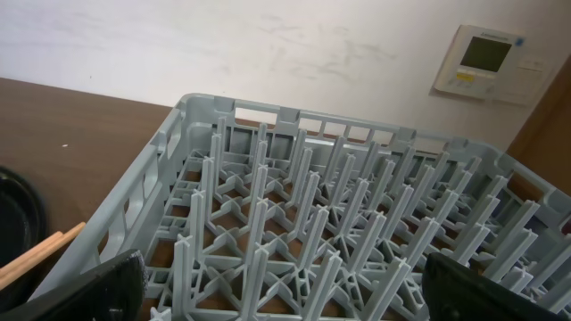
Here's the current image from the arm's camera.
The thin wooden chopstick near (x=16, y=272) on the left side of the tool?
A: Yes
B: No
A

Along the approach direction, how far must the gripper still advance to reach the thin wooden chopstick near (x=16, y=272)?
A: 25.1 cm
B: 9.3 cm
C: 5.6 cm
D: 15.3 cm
B

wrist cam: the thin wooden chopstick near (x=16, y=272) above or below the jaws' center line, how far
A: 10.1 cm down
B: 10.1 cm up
A

